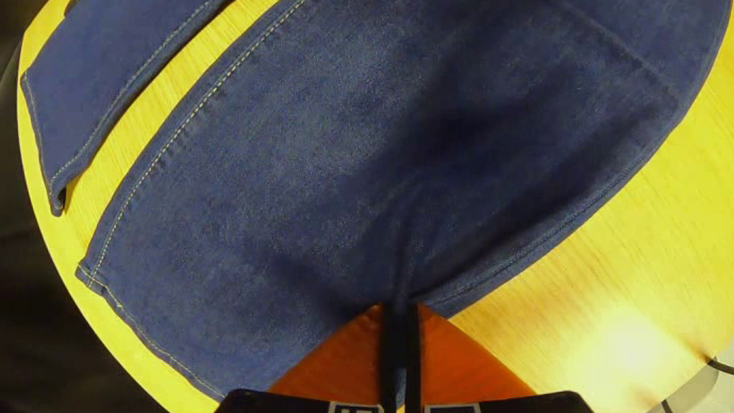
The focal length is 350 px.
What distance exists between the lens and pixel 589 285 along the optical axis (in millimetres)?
126

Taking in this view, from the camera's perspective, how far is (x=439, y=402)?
7.5 centimetres

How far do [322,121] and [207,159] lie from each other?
63 mm

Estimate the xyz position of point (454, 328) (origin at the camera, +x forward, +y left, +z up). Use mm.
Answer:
(116, -31, -52)

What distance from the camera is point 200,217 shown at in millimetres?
157

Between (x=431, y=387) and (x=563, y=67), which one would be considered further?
(x=563, y=67)

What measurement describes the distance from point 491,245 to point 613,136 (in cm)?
7.9

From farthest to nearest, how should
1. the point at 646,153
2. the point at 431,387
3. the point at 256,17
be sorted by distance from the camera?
the point at 256,17 → the point at 646,153 → the point at 431,387

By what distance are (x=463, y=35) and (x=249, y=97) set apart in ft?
0.347

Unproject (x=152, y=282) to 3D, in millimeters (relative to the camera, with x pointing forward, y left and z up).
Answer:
(164, 124, -52)

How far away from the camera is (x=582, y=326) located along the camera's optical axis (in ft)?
0.419

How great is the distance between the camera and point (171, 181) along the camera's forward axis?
0.161 metres

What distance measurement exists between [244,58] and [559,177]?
163 millimetres

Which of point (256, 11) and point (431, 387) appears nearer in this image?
point (431, 387)

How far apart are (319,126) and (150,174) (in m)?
0.107

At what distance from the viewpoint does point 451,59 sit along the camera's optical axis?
13.2 cm

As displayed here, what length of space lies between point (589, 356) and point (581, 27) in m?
0.187

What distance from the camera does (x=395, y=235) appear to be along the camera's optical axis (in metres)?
0.139

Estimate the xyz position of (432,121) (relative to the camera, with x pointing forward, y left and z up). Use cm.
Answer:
(13.5, -2.7, 4.0)

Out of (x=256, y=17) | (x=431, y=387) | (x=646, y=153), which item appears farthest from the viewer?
(x=256, y=17)

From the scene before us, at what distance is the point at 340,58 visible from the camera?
14.1 cm

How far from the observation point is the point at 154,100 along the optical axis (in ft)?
0.549
